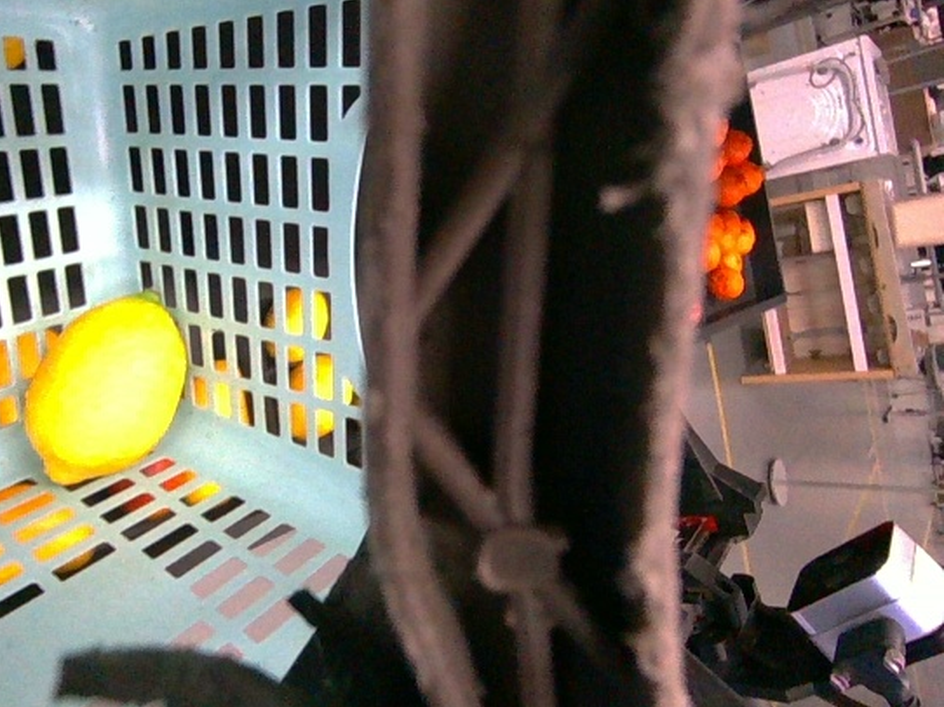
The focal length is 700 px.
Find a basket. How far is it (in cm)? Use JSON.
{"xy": [94, 87], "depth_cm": 31.9}
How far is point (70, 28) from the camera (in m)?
0.30
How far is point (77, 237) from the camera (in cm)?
32.8
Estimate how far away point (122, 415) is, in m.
0.32
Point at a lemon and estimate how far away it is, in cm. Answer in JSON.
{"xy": [105, 387], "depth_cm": 31.7}
